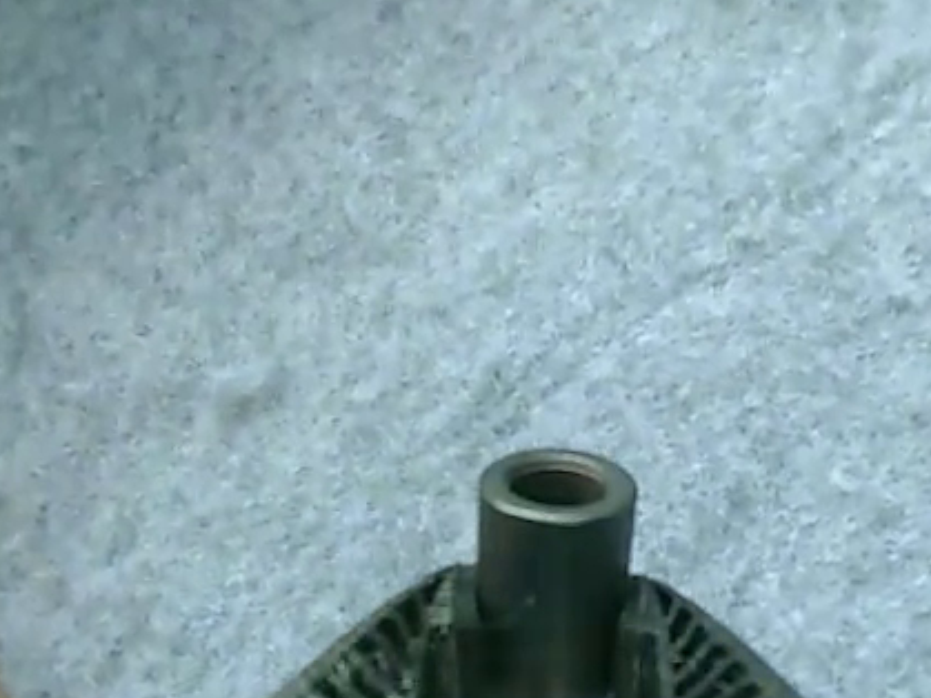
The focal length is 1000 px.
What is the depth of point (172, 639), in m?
0.198
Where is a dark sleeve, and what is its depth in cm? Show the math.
Location: (554, 547)
Edges: (479, 604), (621, 611)
Apparent size = sqrt((621 - 479)^2 + (611 - 604)^2) = 142 px
True size: about 1.6 cm
Depth = focal length * true size / apparent size = 1000 * 1.6 / 142 = 11.3 cm
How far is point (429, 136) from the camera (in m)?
0.214
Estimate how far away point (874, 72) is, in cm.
19.1
